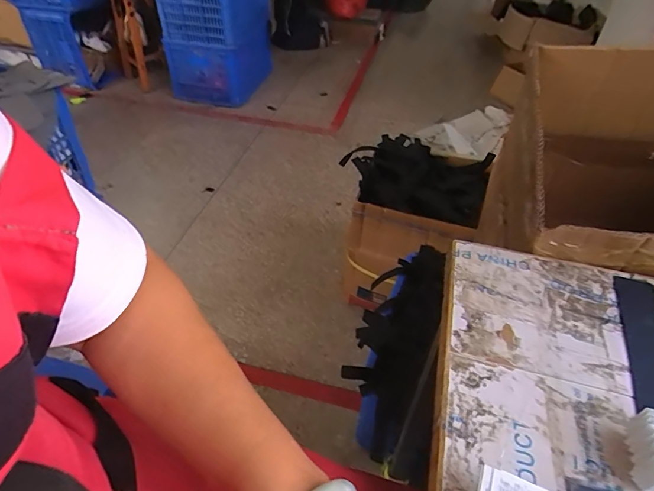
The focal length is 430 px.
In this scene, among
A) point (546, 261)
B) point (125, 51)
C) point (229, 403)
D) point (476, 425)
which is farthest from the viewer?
point (125, 51)

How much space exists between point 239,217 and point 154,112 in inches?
38.14

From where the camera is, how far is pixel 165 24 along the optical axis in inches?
81.62

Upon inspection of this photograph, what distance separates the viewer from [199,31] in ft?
6.557

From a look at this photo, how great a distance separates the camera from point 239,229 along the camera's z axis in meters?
1.583

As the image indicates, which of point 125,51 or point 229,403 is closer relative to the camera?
point 229,403

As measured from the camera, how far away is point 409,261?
1.065 m

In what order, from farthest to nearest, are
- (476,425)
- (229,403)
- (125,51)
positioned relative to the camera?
1. (125,51)
2. (476,425)
3. (229,403)

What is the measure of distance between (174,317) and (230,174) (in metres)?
1.640

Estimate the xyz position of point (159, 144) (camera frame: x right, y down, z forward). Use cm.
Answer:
(-76.7, -46.5, 196.2)

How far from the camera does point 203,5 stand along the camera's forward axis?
75.94 inches

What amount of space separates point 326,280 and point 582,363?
1.053 metres

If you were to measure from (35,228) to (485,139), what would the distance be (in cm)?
204.6

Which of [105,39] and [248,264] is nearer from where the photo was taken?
[248,264]

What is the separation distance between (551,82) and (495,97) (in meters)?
1.769

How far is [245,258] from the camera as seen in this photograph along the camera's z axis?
1.485 m

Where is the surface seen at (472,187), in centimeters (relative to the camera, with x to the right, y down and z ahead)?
(39.3, -15.6, 115.8)

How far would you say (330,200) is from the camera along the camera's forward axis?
67.19 inches

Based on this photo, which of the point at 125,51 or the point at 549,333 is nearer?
the point at 549,333

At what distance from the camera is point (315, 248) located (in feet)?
5.084

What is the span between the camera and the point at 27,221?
19.7 cm

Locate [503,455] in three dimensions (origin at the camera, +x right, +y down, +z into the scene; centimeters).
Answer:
(13.1, 15.6, 31.8)

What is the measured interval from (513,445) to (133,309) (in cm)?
29.5
